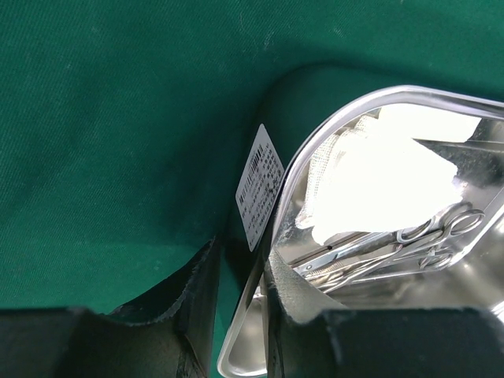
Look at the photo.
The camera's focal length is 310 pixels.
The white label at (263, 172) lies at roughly 107 mm from the camera.
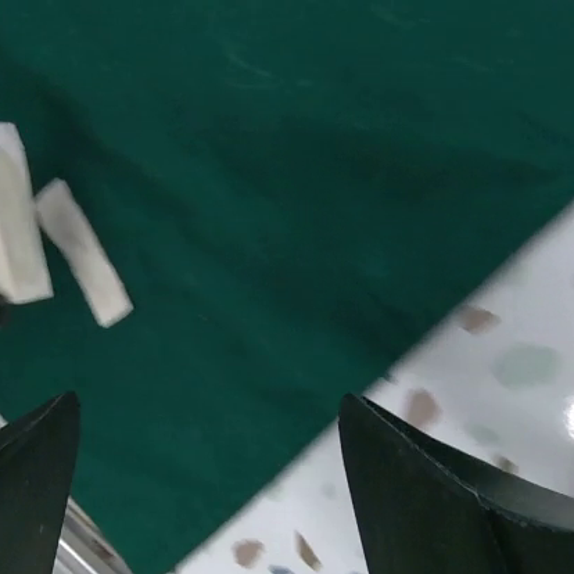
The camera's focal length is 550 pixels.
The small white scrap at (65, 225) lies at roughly 264 mm from the camera.
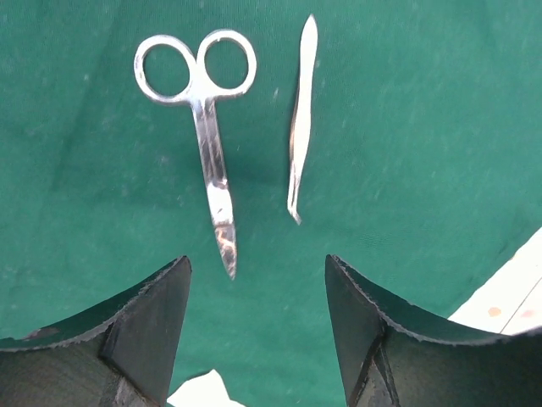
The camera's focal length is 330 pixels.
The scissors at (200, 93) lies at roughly 154 mm from the camera.
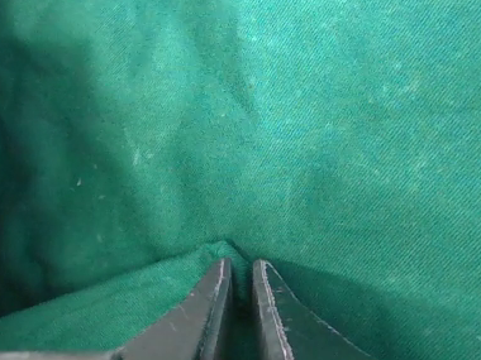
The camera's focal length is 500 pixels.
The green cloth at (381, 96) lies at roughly 128 mm from the camera.
